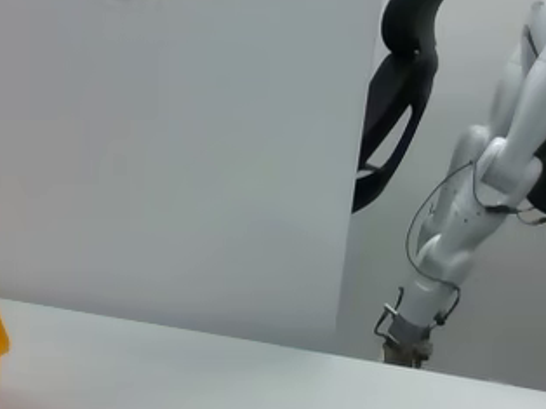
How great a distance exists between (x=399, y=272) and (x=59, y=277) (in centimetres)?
174.2

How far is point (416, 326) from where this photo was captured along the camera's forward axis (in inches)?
77.64

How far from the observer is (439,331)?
251.5 cm

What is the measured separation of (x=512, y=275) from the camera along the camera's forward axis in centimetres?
247.1

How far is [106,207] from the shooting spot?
82.8 centimetres

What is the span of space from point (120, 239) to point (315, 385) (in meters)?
0.21

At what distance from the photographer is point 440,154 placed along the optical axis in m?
2.48

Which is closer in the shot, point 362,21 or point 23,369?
point 23,369

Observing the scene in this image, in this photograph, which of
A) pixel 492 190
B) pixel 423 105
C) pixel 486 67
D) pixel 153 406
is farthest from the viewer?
pixel 486 67

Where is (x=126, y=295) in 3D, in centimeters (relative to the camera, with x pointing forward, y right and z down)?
(83.6, -11.6, 7.2)

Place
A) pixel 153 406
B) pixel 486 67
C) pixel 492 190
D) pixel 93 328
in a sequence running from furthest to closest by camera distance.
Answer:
1. pixel 486 67
2. pixel 492 190
3. pixel 93 328
4. pixel 153 406

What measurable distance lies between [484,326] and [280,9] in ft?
5.92

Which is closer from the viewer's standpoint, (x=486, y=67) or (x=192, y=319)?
(x=192, y=319)

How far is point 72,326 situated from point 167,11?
25.0cm

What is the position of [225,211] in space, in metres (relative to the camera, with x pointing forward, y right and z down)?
(0.824, -0.037, 0.005)

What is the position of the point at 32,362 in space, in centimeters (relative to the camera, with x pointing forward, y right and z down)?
(67.7, -15.6, 10.3)

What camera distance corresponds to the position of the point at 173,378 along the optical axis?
685 millimetres

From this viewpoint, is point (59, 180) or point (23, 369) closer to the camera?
point (23, 369)

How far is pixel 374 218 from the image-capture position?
2513 millimetres

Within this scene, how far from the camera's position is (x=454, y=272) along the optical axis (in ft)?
6.25

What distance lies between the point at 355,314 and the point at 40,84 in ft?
5.89

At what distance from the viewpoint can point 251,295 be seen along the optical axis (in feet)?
2.73

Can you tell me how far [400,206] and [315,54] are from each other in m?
1.72
